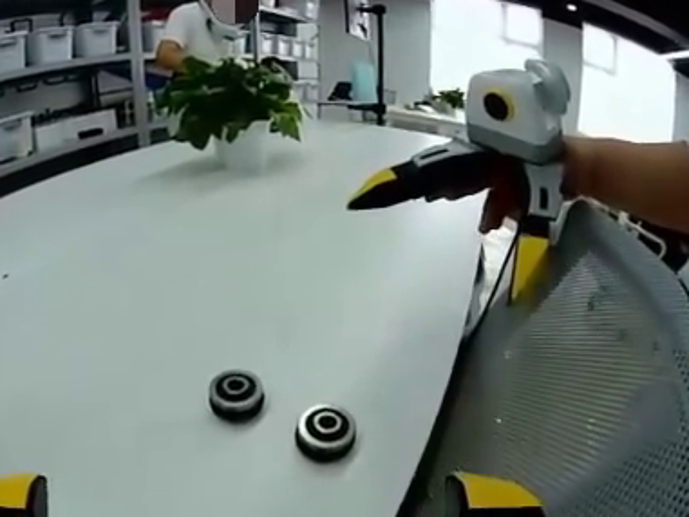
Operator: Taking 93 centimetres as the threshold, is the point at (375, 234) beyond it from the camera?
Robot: No
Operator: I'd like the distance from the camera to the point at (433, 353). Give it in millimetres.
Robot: Its depth is about 364 millimetres.
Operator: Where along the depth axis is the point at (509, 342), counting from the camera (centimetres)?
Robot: 33.2 centimetres, roughly.
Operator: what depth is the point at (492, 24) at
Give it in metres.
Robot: Close to 4.386 metres.
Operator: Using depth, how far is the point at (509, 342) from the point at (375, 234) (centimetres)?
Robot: Around 31.6 centimetres.
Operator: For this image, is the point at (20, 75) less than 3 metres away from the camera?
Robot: Yes
